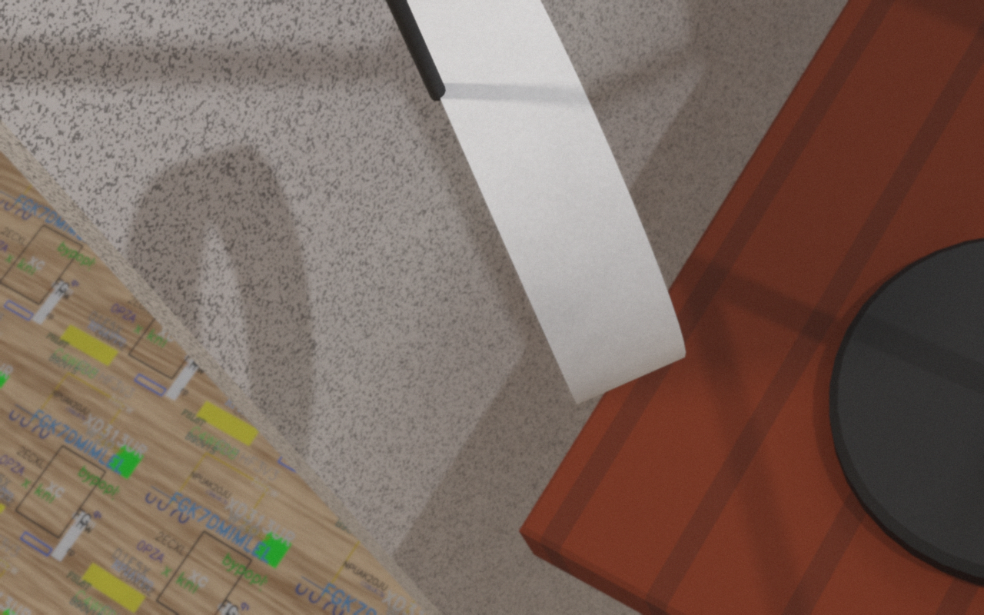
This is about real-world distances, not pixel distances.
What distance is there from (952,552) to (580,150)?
0.883ft

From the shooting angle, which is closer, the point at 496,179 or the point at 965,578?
the point at 496,179

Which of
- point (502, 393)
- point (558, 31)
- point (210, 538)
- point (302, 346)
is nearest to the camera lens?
point (302, 346)

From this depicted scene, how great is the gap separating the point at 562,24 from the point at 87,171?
260 mm

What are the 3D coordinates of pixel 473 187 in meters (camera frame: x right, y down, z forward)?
(-0.007, -0.048, 0.647)

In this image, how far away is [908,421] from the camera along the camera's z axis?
1.723ft

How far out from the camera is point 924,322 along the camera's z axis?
0.54m

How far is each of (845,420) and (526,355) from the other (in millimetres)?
252

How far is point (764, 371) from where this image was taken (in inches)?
22.02

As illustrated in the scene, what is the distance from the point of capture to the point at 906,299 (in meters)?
0.54

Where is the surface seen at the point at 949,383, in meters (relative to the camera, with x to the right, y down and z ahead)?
(0.149, 0.025, 0.528)

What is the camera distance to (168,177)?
481 millimetres

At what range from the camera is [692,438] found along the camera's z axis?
1.818 feet

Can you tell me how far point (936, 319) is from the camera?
0.54 meters

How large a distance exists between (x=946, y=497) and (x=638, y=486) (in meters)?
0.10

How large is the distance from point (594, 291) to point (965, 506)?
25.6cm

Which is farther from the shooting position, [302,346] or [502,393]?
[502,393]

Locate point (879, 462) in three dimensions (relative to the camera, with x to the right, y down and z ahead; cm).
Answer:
(12.4, 5.0, 52.1)

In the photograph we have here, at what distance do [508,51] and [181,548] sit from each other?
1368 millimetres

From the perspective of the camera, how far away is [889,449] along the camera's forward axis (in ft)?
1.71

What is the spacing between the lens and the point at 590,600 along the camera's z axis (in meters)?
1.00

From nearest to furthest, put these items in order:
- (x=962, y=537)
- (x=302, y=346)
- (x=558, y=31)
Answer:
(x=962, y=537) → (x=302, y=346) → (x=558, y=31)

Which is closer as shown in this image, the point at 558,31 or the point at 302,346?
the point at 302,346
